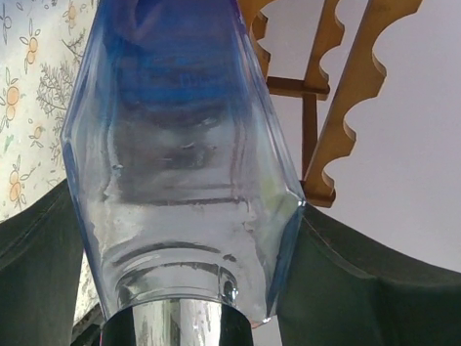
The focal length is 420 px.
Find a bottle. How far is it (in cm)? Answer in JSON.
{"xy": [188, 195], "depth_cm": 10.4}
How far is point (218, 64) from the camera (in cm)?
12.8
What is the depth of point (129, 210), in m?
0.10
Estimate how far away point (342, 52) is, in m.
0.86
